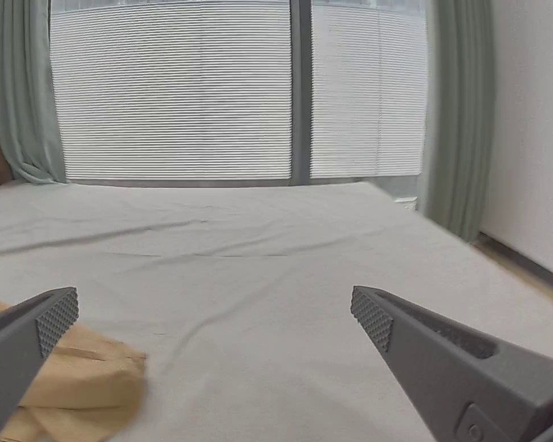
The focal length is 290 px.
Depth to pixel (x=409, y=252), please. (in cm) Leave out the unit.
89.5
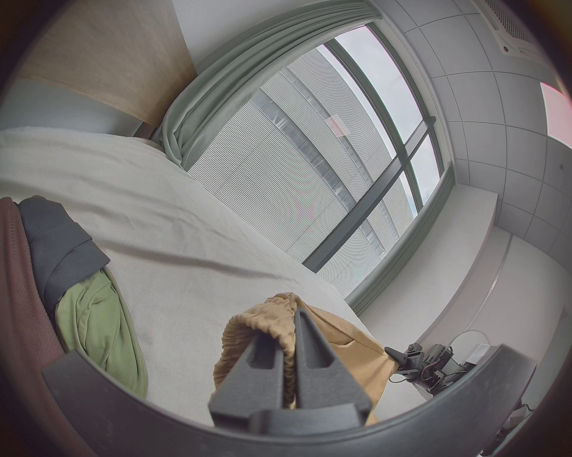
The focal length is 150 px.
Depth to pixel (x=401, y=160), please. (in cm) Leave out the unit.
134.2
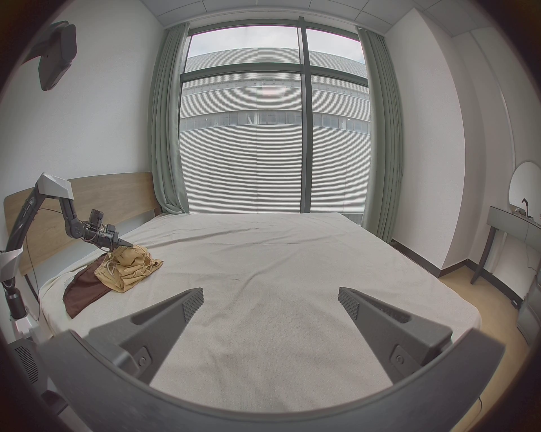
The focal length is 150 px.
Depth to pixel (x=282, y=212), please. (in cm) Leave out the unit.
161.6
